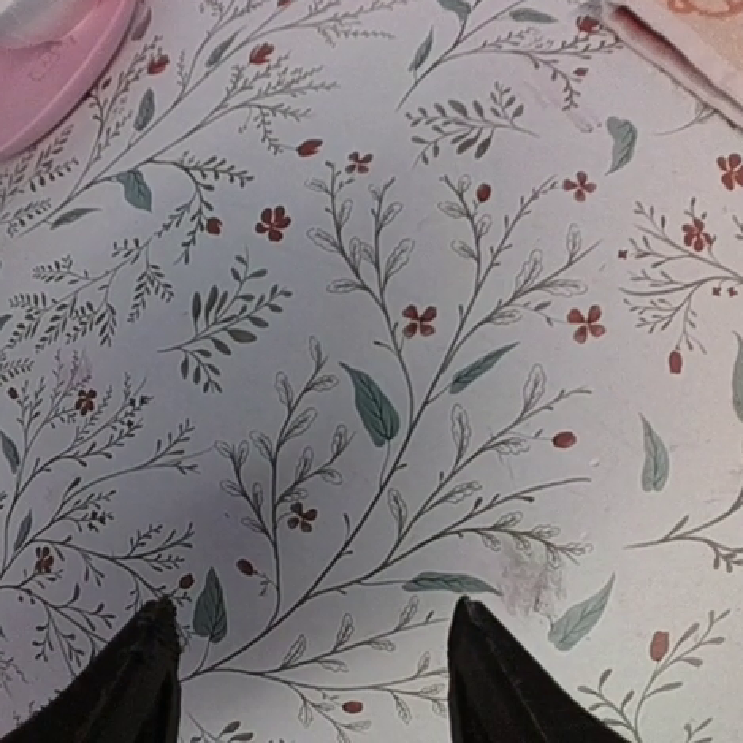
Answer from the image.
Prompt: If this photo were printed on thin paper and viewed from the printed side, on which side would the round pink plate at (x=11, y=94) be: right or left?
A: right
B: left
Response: B: left

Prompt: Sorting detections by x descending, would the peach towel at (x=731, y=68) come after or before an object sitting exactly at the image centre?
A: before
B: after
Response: A: before

